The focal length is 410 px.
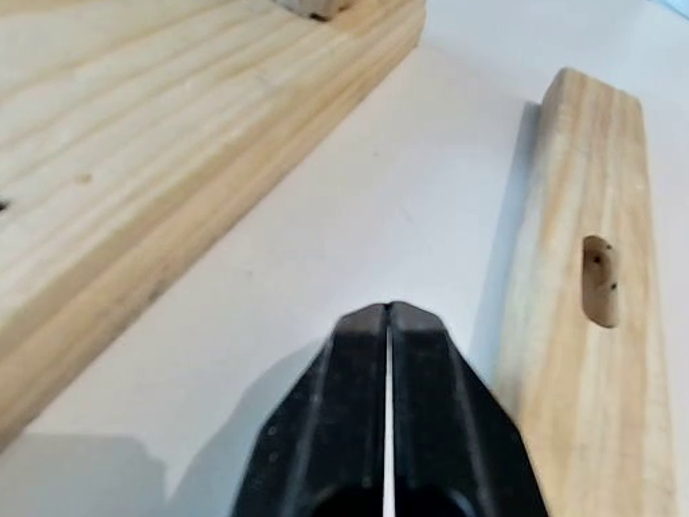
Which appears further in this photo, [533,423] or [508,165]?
[508,165]

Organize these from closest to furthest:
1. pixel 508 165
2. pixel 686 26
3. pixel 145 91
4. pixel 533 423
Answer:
pixel 533 423 < pixel 145 91 < pixel 508 165 < pixel 686 26

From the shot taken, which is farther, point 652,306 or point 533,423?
point 652,306

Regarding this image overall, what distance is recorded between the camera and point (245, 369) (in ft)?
0.323

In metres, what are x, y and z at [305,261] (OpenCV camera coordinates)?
(-0.011, 0.001, 0.120)

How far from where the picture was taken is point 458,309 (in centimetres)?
11.8

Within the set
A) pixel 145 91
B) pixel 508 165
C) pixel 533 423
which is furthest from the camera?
pixel 508 165

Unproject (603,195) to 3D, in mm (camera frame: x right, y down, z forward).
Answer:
(88, -21, 135)

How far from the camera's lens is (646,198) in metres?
0.140

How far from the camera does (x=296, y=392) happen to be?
0.069 metres

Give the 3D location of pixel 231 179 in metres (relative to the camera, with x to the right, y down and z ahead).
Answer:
(-0.030, -0.021, 0.114)

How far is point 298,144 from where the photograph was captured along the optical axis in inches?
5.47

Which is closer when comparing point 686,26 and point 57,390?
point 57,390

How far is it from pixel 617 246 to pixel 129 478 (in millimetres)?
143

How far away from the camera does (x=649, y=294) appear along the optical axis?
0.373 feet

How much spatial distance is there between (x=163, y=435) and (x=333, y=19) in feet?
0.468

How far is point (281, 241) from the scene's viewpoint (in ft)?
0.404

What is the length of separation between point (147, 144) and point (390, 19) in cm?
10.9

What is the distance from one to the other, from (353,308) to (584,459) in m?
0.066

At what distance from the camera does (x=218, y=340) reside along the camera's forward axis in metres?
0.102

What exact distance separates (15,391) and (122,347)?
21 mm

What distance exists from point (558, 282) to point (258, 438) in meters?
0.089

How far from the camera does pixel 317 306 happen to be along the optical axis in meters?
0.112
